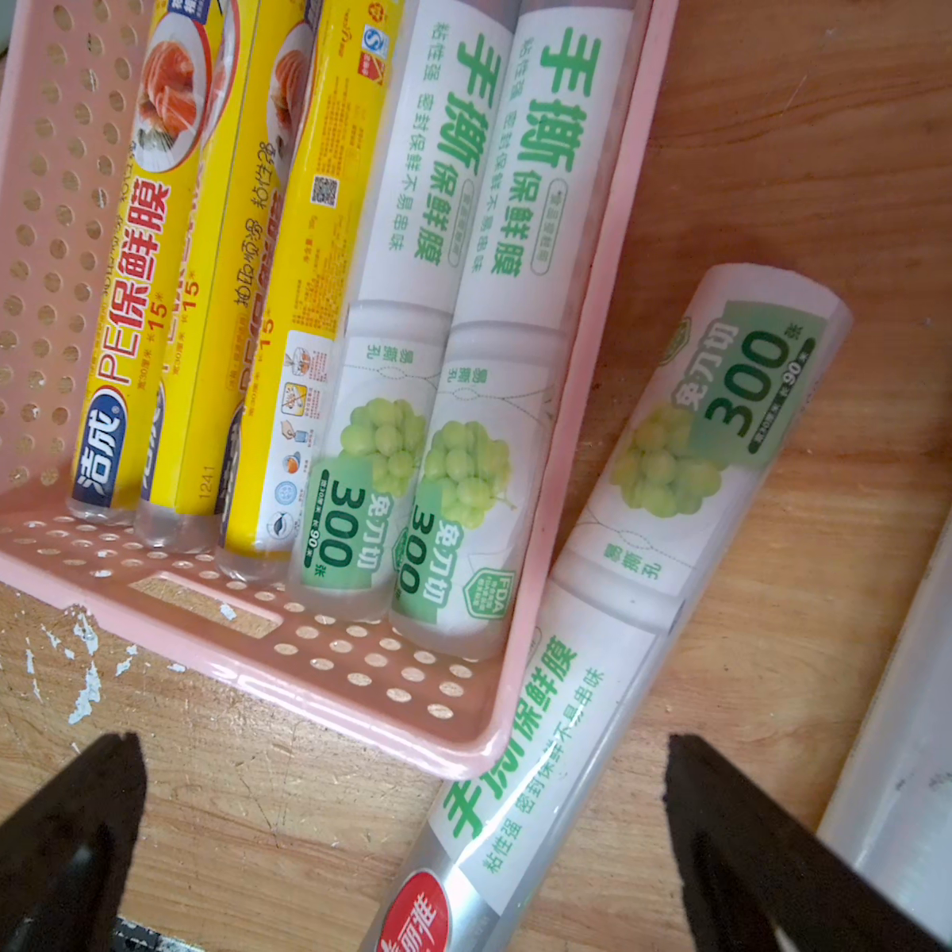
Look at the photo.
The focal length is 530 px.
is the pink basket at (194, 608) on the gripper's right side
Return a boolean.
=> false
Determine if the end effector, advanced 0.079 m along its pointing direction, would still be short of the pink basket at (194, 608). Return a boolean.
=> true
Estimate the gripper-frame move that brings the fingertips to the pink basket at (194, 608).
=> left 0.088 m; down 0.054 m; forward 0.103 m
